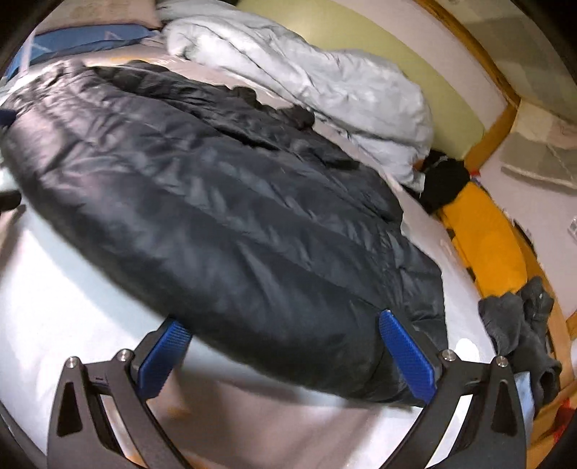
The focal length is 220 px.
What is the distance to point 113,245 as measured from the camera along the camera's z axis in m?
0.071

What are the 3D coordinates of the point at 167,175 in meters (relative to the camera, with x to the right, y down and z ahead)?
(-0.062, -0.035, 0.099)

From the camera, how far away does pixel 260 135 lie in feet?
0.692

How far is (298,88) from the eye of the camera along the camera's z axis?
53.9 centimetres

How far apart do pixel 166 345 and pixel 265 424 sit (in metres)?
0.067

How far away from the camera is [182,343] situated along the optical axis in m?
0.087

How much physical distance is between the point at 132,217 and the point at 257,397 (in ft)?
0.351

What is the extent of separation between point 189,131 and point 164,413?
0.576 feet

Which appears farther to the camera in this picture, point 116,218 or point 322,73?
point 322,73

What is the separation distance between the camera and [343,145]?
548mm

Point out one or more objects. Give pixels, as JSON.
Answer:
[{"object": "dark grey garment", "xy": [519, 325]}, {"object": "yellow cushion", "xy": [483, 238]}]

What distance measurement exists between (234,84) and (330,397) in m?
0.693

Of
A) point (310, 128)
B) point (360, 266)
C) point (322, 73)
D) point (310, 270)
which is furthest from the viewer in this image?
point (322, 73)

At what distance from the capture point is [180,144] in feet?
0.410

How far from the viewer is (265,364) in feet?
0.302

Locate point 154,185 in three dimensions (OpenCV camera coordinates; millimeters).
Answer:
(-64, -28, 90)

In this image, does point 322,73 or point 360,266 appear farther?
point 322,73

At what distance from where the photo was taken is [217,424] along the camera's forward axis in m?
0.077
